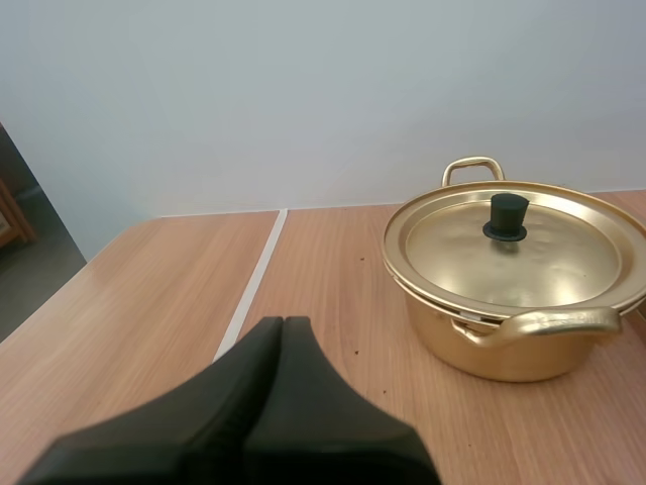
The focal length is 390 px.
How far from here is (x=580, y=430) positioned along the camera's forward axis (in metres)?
0.224

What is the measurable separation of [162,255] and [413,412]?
1.109 ft

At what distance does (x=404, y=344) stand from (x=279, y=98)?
0.303 metres

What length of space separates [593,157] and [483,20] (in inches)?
7.74

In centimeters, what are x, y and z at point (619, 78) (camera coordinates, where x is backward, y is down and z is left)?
(-38.9, -16.3, -28.9)

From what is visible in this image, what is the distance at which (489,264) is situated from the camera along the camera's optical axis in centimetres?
24.9

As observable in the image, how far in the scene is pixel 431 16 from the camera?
0.380 metres

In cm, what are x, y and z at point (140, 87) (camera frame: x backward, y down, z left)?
(-45.4, -18.0, 22.1)

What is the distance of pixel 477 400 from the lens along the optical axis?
24.9 cm

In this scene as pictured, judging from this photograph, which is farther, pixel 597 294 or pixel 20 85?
pixel 20 85

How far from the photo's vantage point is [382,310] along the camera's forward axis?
1.088 feet

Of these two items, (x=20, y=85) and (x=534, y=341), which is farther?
(x=20, y=85)

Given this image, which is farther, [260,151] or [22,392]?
[260,151]

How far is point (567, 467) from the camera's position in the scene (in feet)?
0.685

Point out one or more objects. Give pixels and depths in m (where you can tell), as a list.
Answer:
- black knob (505, 216): 0.257 m
- pot (515, 344)

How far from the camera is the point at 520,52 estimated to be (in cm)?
38.7

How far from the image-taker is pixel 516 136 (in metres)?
0.433

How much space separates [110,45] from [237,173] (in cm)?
19.4
